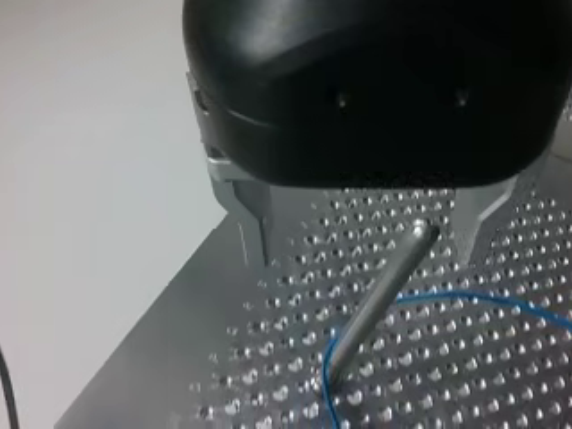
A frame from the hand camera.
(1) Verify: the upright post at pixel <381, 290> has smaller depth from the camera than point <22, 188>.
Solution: yes
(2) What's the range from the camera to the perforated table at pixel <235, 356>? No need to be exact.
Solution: 32 cm.
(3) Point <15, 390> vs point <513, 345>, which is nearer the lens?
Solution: Point <15, 390>, it seems.
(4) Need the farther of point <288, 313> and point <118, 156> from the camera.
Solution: The farther one is point <118, 156>.
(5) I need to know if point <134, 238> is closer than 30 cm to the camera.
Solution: no
